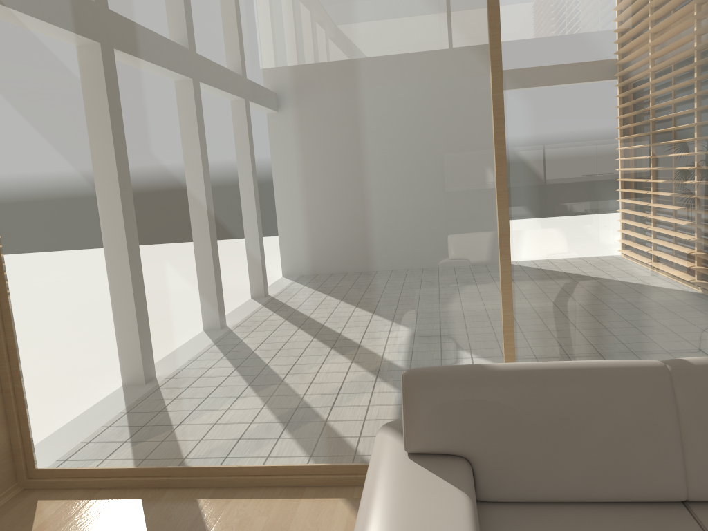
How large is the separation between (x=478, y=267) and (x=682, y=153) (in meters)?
1.00

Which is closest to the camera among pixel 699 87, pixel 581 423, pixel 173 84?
pixel 581 423

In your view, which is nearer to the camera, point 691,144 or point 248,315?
point 691,144

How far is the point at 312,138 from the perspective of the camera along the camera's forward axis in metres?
2.89

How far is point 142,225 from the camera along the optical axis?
3062mm

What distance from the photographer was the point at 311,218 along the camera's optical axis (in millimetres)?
2945

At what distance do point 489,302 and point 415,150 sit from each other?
31.2 inches

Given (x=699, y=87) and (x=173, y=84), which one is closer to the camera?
(x=699, y=87)

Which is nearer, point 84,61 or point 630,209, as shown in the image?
point 630,209

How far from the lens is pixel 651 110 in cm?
265

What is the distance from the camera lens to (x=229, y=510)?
295 cm

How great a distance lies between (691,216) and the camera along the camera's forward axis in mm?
2696

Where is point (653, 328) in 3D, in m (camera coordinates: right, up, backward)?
(1.36, -0.28, -2.79)

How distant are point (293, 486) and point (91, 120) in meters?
2.09

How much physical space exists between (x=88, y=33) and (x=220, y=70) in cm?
68

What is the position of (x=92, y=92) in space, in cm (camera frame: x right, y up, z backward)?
(-127, 85, -299)

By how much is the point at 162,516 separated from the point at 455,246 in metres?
1.90

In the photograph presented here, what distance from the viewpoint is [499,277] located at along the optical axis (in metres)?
2.87

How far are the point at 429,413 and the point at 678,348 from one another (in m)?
1.41

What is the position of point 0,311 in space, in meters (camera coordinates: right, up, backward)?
(-1.86, -0.24, -3.22)

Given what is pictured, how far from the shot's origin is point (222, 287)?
3.06 metres

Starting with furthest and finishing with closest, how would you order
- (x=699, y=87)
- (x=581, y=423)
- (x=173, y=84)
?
(x=173, y=84)
(x=699, y=87)
(x=581, y=423)

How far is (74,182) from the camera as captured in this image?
307cm
